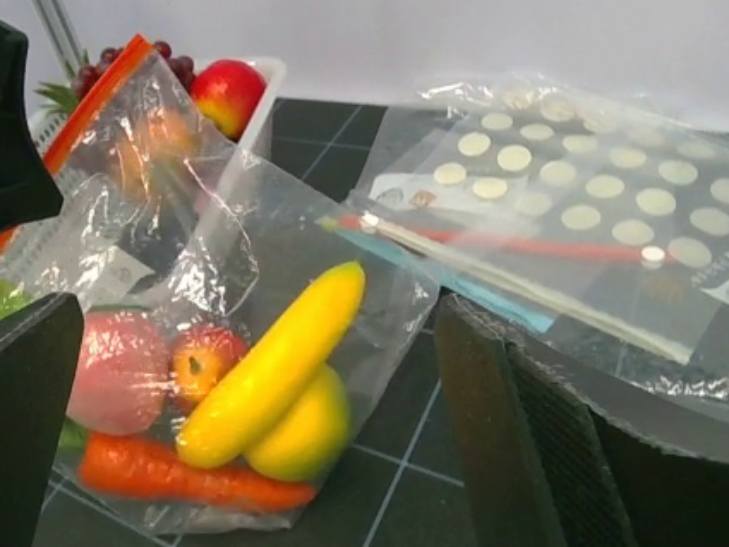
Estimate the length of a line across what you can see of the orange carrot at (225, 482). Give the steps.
Real span ≈ 13.4 cm
Edges: (82, 458), (313, 497)
Span in pixels = √((313 − 82)² + (497 − 458)²) = 234 px
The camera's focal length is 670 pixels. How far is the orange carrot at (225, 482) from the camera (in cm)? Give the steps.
Depth = focal length × real span / span in pixels = 670 × 13.4 / 234 = 38.4 cm
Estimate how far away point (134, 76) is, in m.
0.442
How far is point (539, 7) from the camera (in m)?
0.631
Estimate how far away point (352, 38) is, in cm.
75.5
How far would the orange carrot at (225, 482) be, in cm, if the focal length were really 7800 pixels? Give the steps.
Depth = focal length × real span / span in pixels = 7800 × 13.4 / 234 = 446.7 cm
